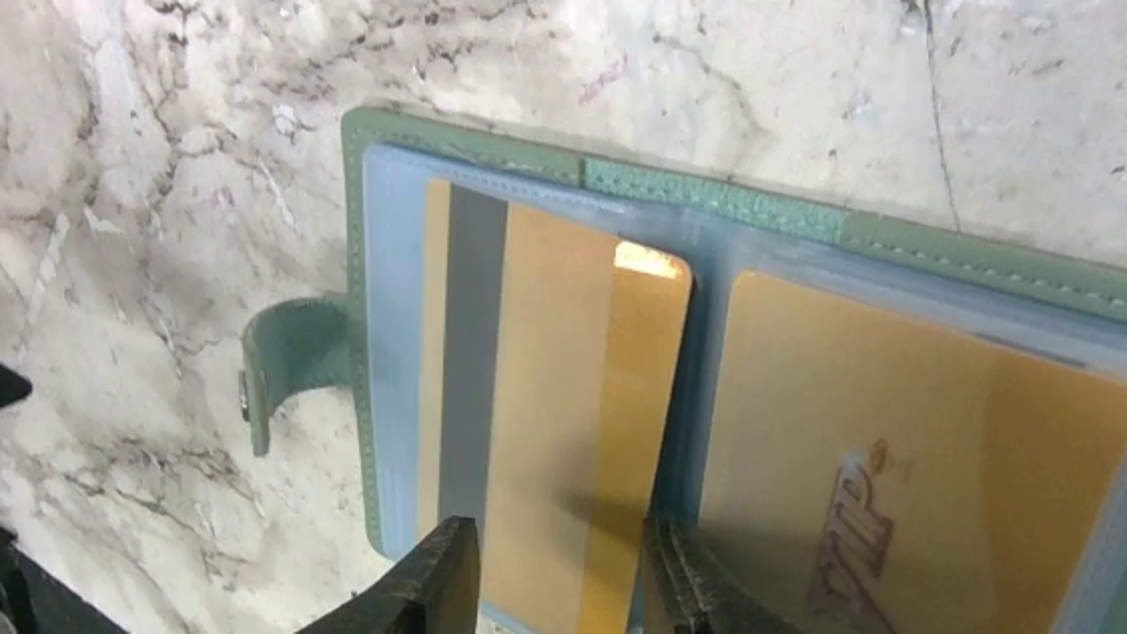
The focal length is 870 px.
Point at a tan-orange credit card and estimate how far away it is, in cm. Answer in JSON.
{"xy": [917, 450], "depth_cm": 12.0}
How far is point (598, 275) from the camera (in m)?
0.14
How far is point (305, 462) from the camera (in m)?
0.23
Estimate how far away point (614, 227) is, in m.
0.14
